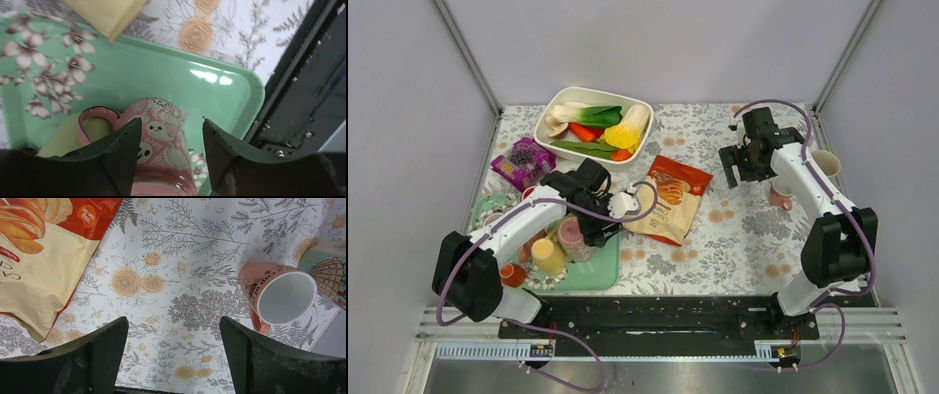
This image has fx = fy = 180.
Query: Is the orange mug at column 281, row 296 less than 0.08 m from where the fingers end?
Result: no
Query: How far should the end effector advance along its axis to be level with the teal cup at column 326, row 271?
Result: 0.086 m
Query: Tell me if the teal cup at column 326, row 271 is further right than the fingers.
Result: yes
